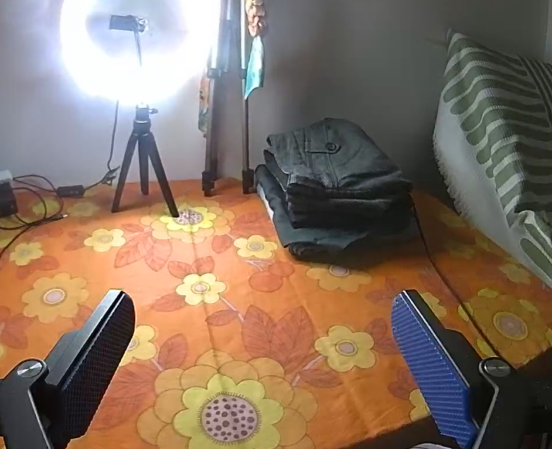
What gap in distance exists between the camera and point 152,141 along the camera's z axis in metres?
0.587

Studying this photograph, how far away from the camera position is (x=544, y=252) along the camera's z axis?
0.580 meters

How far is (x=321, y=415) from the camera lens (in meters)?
0.323

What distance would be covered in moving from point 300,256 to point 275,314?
13.8 cm

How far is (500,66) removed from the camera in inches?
29.13

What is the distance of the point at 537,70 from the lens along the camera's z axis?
2.620 ft

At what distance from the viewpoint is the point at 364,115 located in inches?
32.61

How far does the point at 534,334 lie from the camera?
40.9 centimetres

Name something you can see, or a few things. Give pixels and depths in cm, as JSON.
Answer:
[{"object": "small tripod", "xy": [143, 142], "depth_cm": 58.4}, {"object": "orange flowered cloth", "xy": [47, 292], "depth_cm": 42.7}, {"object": "folded tripod", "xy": [232, 69], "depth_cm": 63.2}]

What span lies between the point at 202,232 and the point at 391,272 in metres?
0.315

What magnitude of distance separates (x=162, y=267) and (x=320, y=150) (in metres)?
0.349

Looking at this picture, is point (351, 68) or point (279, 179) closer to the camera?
point (279, 179)

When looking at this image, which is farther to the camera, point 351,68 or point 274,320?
point 351,68

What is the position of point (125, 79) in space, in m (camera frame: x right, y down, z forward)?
(-0.271, -0.258, 0.571)

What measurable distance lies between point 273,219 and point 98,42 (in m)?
0.465

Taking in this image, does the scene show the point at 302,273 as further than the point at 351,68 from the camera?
No

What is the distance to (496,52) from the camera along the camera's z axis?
75.9 centimetres

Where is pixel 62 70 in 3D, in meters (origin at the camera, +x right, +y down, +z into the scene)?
(-0.428, -0.303, 0.583)
